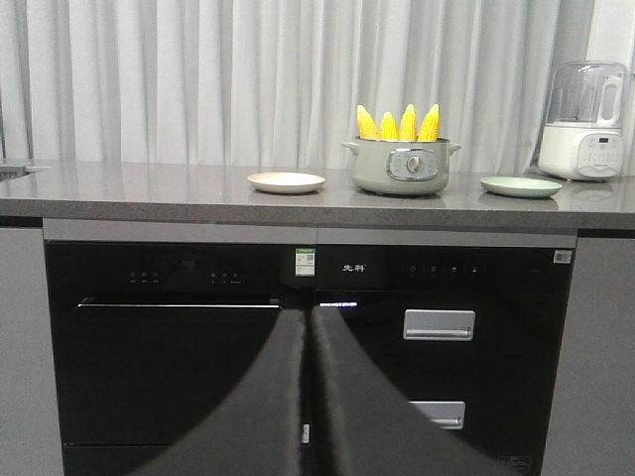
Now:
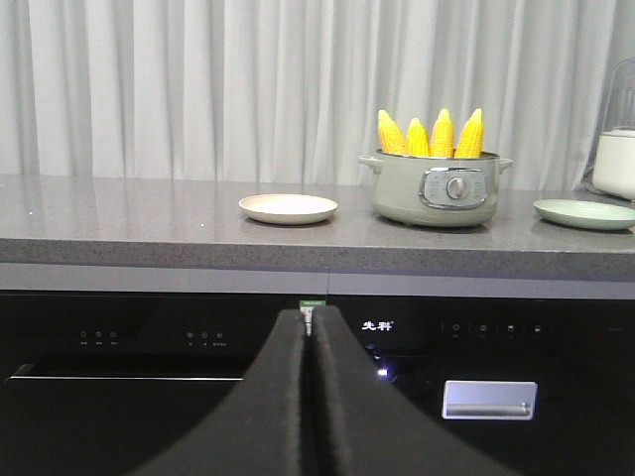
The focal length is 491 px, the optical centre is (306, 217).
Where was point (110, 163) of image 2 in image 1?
[136, 150]
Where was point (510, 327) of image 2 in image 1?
[454, 268]
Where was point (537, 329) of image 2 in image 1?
[474, 270]
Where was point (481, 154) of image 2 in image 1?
[437, 139]
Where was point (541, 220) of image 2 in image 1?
[485, 192]
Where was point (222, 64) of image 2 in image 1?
[230, 67]
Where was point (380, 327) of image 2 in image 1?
[356, 269]
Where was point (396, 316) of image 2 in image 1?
[368, 261]
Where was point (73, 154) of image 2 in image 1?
[104, 142]
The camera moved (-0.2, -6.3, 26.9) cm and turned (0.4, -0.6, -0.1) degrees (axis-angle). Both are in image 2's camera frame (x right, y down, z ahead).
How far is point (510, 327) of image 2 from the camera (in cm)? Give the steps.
Same point in image 1: (454, 268)
Lens distortion: small
Corrected for the turn = (454, 268) rotated by (-0.4, 0.6, 0.1) degrees = (460, 272)
Disparity in y = 272 - 327 = -55 px
Pixels from centre = 272 - 217 = 55 px
Depth = (focal length * move down - pixels from centre * move ahead) / disparity = (491 * (-6.3) - 55 * 26.9) / (-55) = (-3093.3 - 1479.5) / (-55) = -4572.8 / (-55) = 83.1 cm
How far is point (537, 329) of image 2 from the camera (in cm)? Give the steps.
Same point in image 1: (474, 270)
Lens distortion: small
Corrected for the turn = (474, 270) rotated by (-0.4, 0.6, 0.1) degrees = (480, 274)
Disparity in x = 480 - 537 = -57 px
Pixels from centre = 480 - 306 = 174 px
Depth = (focal length * move right - pixels from centre * move ahead) / disparity = (491 * (-0.2) - 174 * 26.9) / (-57) = (-98.2 - 4680.6) / (-57) = -4778.8 / (-57) = 83.8 cm
